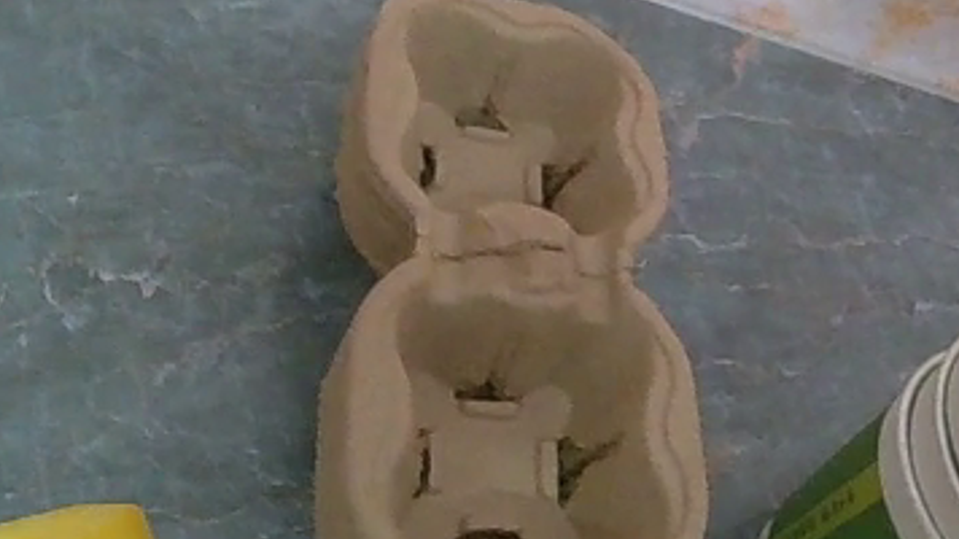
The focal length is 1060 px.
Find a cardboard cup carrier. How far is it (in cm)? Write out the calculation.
Position in the image: (499, 324)
Opposite edges: (358, 314), (673, 329)
Apparent size = sqrt((673 - 358)**2 + (329 - 314)**2) = 315 px
Actual size ~ 9.7 cm
Distance = focal length * actual size / apparent size = 1060 * 9.7 / 315 = 32.6 cm
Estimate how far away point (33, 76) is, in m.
0.379
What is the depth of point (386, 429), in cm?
27.8
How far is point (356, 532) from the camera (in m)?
0.261
